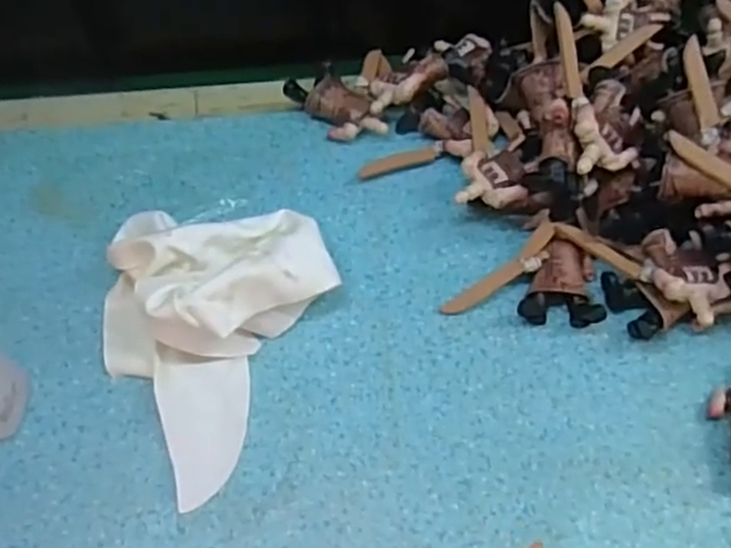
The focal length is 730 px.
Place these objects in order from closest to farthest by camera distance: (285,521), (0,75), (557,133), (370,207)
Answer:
(285,521) → (557,133) → (370,207) → (0,75)

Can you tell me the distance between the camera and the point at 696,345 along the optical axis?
356 millimetres

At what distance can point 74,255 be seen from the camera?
1.248 feet

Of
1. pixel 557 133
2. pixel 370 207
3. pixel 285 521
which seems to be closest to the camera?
pixel 285 521

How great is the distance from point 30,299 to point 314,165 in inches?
6.41

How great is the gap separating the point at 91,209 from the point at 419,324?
0.189m

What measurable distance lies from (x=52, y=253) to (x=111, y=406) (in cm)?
9.4

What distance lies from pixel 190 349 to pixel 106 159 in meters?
0.137

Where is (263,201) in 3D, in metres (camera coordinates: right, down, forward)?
(-0.055, -0.039, 0.396)

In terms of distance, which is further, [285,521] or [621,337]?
[621,337]

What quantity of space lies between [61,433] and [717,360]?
0.311 m

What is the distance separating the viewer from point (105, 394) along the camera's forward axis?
0.344 meters

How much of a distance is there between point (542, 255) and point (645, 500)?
4.74 inches

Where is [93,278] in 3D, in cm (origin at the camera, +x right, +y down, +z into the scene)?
(-13.9, 0.2, 37.4)

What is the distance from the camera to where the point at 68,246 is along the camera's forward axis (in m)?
0.383

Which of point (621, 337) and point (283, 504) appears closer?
point (283, 504)

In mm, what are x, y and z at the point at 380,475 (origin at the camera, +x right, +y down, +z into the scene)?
(7, 90, 325)

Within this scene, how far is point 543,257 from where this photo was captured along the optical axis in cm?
36.0

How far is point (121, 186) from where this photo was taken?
40.5 centimetres

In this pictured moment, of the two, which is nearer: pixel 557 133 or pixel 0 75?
pixel 557 133

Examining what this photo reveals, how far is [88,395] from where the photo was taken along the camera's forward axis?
344 mm

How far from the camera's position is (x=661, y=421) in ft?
1.110

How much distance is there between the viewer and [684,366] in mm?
350
